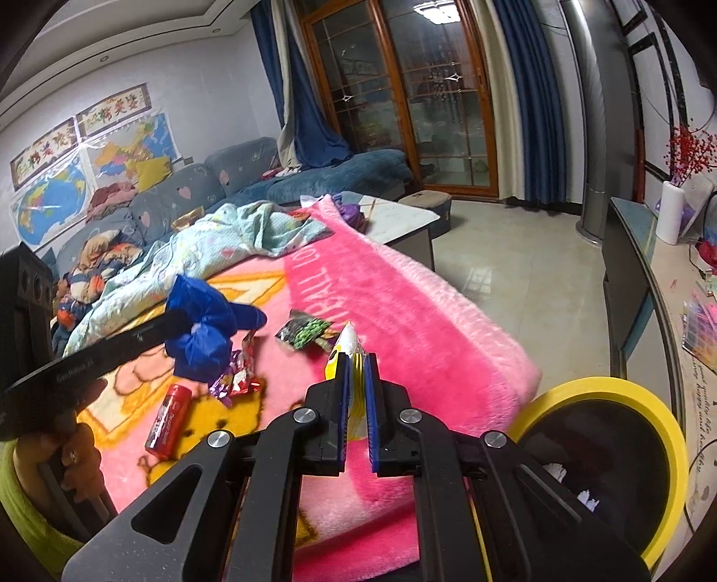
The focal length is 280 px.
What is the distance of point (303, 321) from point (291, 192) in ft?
5.995

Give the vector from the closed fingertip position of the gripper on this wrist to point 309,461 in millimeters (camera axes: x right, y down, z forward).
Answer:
(-14, 10, -64)

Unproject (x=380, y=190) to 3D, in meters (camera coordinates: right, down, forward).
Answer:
(0.187, -0.784, 1.988)

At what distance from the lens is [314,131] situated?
7.621 feet

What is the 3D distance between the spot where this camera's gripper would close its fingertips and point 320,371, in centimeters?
16.1

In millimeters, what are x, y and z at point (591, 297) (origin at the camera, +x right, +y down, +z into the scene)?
(1084, 18, 923)

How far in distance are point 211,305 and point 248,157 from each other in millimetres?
3067

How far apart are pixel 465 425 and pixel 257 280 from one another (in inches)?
16.65

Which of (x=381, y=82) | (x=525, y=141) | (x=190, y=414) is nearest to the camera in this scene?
(x=190, y=414)

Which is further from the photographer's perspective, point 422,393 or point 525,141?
point 525,141

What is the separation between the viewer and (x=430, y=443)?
6.4 cm

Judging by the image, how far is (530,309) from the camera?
3.272 ft

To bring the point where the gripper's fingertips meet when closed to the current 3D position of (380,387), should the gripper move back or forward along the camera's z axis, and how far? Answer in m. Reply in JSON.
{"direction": "back", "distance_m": 0.035}

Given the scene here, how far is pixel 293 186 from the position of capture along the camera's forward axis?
192.2 centimetres

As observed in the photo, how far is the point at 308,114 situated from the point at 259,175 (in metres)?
0.868

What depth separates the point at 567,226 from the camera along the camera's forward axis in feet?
4.730

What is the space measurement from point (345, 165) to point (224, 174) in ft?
4.699

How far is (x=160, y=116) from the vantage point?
6.248ft

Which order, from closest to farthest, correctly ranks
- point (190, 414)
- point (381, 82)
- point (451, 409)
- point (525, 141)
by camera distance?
point (451, 409), point (190, 414), point (525, 141), point (381, 82)

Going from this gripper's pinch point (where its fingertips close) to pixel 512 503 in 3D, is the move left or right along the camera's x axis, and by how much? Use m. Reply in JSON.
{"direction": "right", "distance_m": 0.035}

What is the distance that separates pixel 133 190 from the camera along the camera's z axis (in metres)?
1.874

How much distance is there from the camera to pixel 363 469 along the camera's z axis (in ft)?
0.599

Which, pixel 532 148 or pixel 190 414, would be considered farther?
pixel 532 148

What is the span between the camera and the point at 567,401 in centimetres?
21.9

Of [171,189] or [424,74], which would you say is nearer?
[424,74]

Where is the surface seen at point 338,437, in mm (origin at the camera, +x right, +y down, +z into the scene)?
(-5, 42, 73)

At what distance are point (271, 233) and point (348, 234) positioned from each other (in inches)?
6.63
